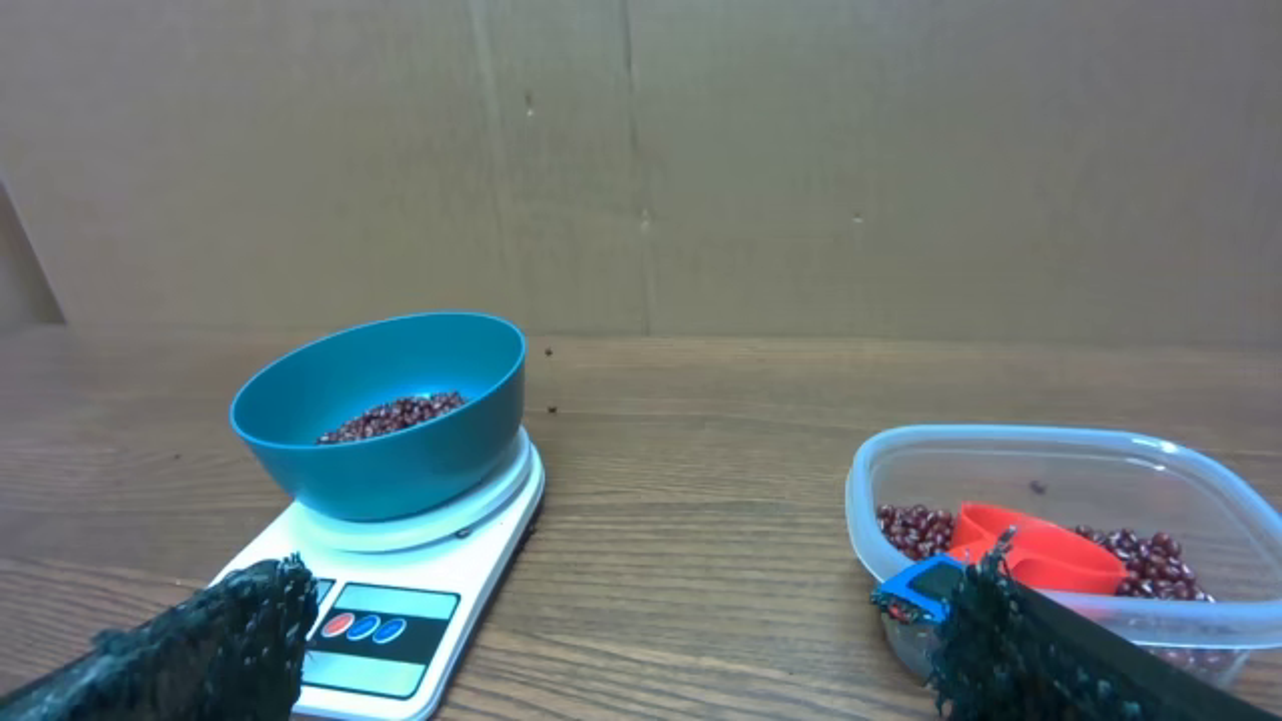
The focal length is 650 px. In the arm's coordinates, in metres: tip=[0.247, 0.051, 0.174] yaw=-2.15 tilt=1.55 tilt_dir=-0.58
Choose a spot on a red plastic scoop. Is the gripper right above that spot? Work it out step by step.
Red plastic scoop: at (1056, 561)
Going straight down, the gripper lands: below the image
Error right in the image ~ 0.157 m
Error up in the image ~ 0.128 m
Image right, in the arm's axes = (cos(yaw), sin(yaw)) = (cos(-2.15), sin(-2.15)) = (-0.547, -0.837)
Image up, in the arm's axes = (-sin(yaw), cos(yaw)) = (0.837, -0.547)
Move = error right * image right + error up * image up = 0.157 * (-0.547, -0.837) + 0.128 * (0.837, -0.547) = (0.021, -0.201) m
New position = tip + move = (0.247, 0.051) + (0.021, -0.201) = (0.268, -0.150) m
Distance to move = sqrt(0.021**2 + (-0.201)**2) = 0.202 m
Lined up (within 0.02 m)? 0.202 >= 0.02, so no
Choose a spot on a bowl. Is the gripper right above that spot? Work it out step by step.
Bowl: at (375, 479)
Going straight down, the gripper lands: below the image
Error right in the image ~ -0.142 m
Error up in the image ~ 0.193 m
Image right, in the arm's axes = (cos(yaw), sin(yaw)) = (cos(-2.15), sin(-2.15)) = (-0.547, -0.837)
Image up, in the arm's axes = (-sin(yaw), cos(yaw)) = (0.837, -0.547)
Move = error right * image right + error up * image up = -0.142 * (-0.547, -0.837) + 0.193 * (0.837, -0.547) = (0.239, 0.013) m
New position = tip + move = (0.247, 0.051) + (0.239, 0.013) = (0.486, 0.064) m
Distance to move = sqrt(0.239**2 + 0.013**2) = 0.239 m
Lined up (within 0.02 m)? 0.239 >= 0.02, so no
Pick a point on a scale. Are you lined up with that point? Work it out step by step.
Scale: at (407, 571)
Going straight down, the gripper lands: below the image
Error right in the image ~ -0.136 m
Error up in the image ~ 0.187 m
Image right, in the arm's axes = (cos(yaw), sin(yaw)) = (cos(-2.15), sin(-2.15)) = (-0.547, -0.837)
Image up, in the arm's axes = (-sin(yaw), cos(yaw)) = (0.837, -0.547)
Move = error right * image right + error up * image up = -0.136 * (-0.547, -0.837) + 0.187 * (0.837, -0.547) = (0.231, 0.012) m
New position = tip + move = (0.247, 0.051) + (0.231, 0.012) = (0.478, 0.063) m
Distance to move = sqrt(0.231**2 + 0.012**2) = 0.231 m
Lined up (within 0.02 m)? 0.231 >= 0.02, so no
